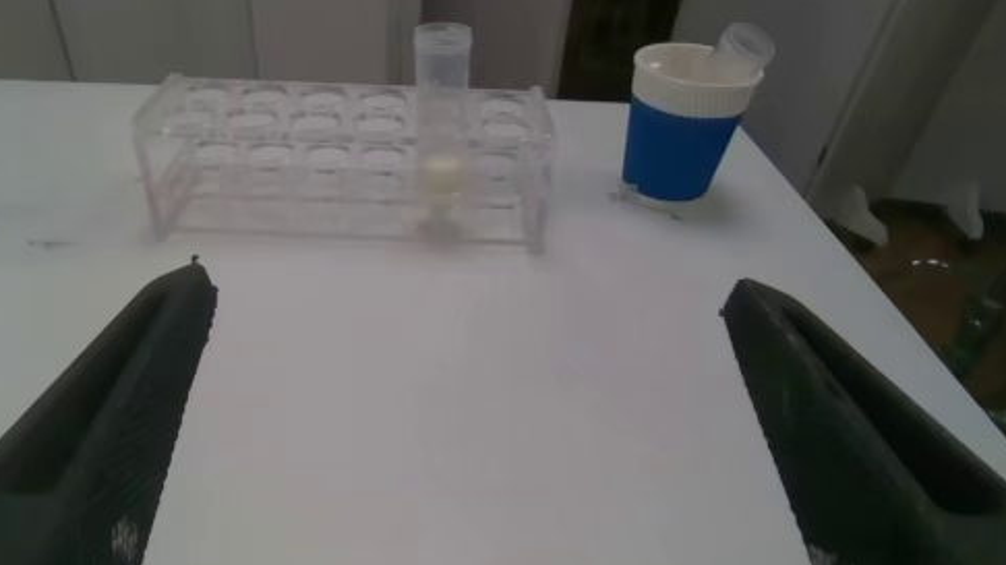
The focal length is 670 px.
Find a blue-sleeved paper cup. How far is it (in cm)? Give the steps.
Position in the image: (688, 106)
Edge pixels: (637, 193), (708, 46)
Span in the image = √((708 − 637)² + (193 − 46)²) = 163 px
Real span ≈ 10.4 cm
Distance = focal length × real span ÷ span in the image = 670 × 10.4 ÷ 163 = 42.7 cm
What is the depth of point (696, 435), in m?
0.304
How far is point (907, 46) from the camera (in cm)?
141.5
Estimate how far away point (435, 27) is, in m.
0.368
